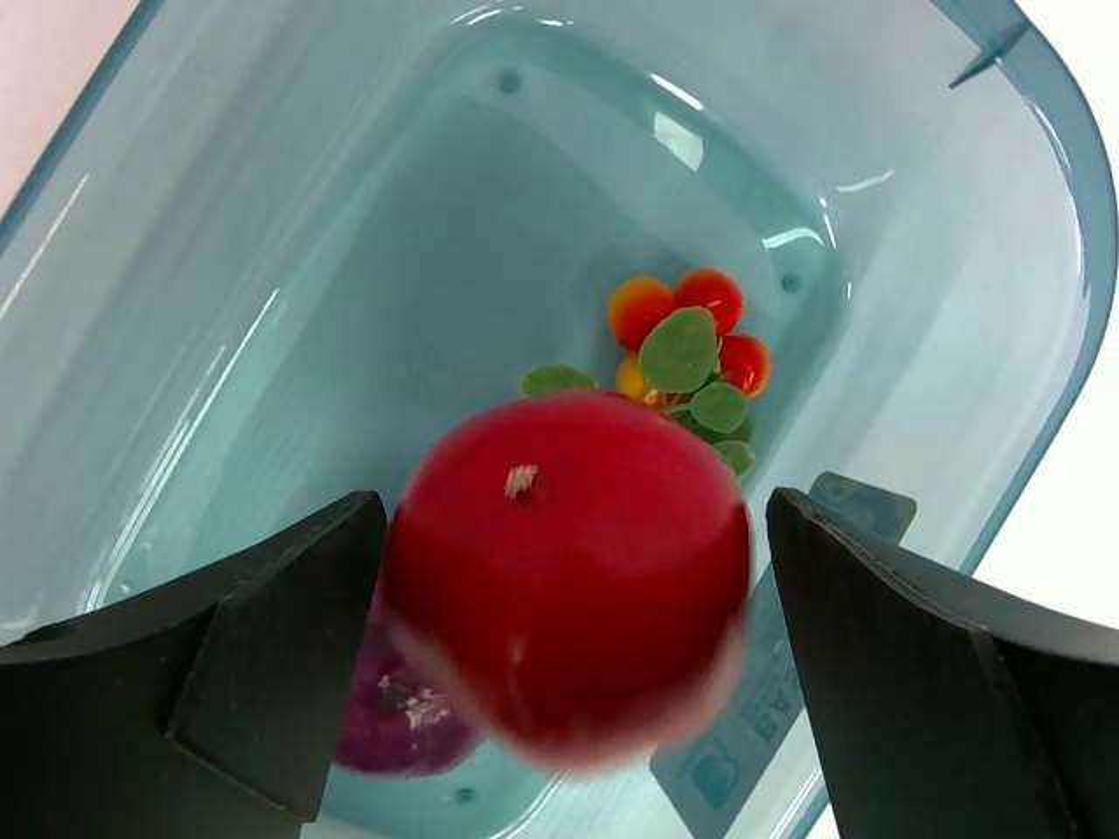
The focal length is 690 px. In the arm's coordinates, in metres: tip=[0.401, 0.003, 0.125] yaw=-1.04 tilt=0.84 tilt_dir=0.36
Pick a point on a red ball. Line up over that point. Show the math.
Red ball: at (565, 575)
Where the gripper would land: (572, 508)
Offset right in the image ≈ -0.006 m
Offset up in the image ≈ -0.007 m
Image right, in the arm's axes = (cos(yaw), sin(yaw)) = (cos(-1.04), sin(-1.04)) = (0.506, -0.862)
Image up, in the arm's axes = (-sin(yaw), cos(yaw)) = (0.862, 0.506)
Move = offset right · image right + offset up · image up = -0.006 · (0.506, -0.862) + (-0.007) · (0.862, 0.506) = (-0.009, 0.002) m
New position = tip + move = (0.401, 0.003) + (-0.009, 0.002) = (0.392, 0.005) m
Length of the move = √((-0.009)² + 0.002²) = 0.009 m
Already lined up (within 0.02 m)? 0.009 < 0.02, so yes
